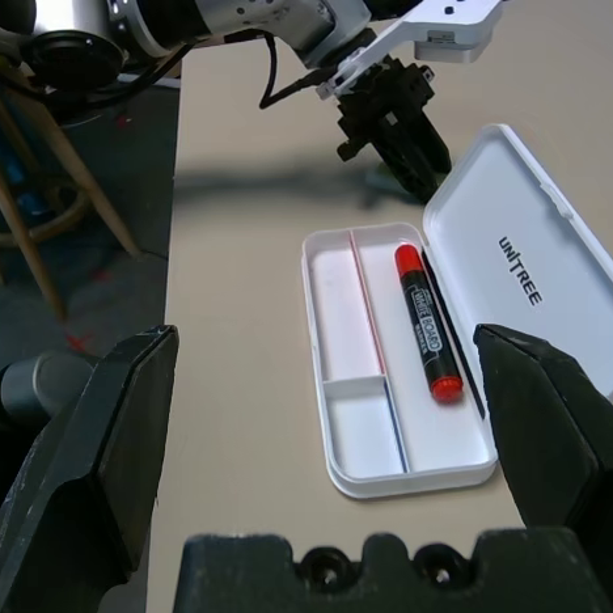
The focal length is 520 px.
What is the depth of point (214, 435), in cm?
28.3
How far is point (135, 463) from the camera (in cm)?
8.9
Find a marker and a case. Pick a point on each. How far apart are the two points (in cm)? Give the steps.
Marker: pixel (444, 380), depth ≈ 27.8 cm
Case: pixel (518, 262), depth ≈ 28.3 cm
Gap across the image ≈ 7.7 cm
Depth gap = 28.3 − 27.8 = 0.5 cm
Distance = √(gap across the image² + depth gap²) = √(7.7² + 0.5²) = 7.7 cm
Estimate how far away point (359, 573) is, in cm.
6.2
